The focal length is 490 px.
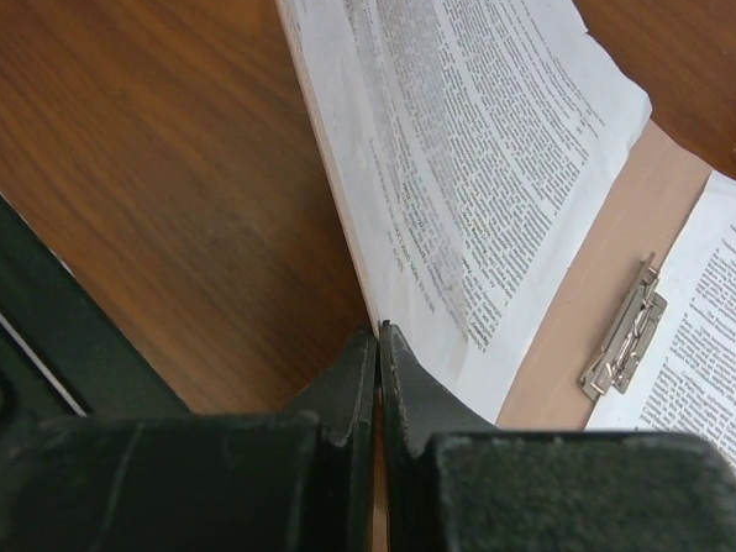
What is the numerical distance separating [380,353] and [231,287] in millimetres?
155

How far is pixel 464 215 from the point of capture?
27.7 centimetres

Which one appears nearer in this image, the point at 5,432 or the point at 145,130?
the point at 5,432

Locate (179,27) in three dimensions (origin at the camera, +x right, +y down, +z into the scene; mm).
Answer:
(-117, -154, 303)

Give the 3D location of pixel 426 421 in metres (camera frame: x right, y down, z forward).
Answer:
(0.009, 0.023, 0.076)

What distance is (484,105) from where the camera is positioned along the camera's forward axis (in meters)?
0.304

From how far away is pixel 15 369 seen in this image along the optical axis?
0.736ft

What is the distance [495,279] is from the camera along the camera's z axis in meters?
0.270

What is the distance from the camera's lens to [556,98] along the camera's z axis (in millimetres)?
321

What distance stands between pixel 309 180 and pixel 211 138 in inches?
2.39

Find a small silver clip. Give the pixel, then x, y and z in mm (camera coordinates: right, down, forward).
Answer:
(626,331), at (150, 32, 276)

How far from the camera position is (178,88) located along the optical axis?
289mm

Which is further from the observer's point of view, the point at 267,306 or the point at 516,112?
the point at 516,112

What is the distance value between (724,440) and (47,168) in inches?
15.69

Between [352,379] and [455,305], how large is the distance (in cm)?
16.5

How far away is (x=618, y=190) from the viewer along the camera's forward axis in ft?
1.019

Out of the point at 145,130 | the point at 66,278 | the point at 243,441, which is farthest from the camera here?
the point at 145,130

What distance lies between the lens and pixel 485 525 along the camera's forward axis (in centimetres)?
2.9
